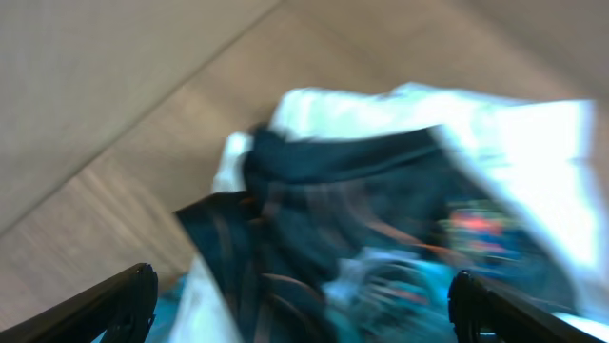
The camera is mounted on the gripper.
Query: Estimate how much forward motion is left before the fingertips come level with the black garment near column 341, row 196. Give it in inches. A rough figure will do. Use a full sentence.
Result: Looking down the gripper's axis, the fingertips are behind the black garment near column 341, row 196 by 5 in.
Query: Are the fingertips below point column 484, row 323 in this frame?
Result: No.
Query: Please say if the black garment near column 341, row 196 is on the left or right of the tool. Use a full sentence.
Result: The side of the gripper that the black garment near column 341, row 196 is on is the right.
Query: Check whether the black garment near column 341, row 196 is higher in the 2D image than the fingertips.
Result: Yes.
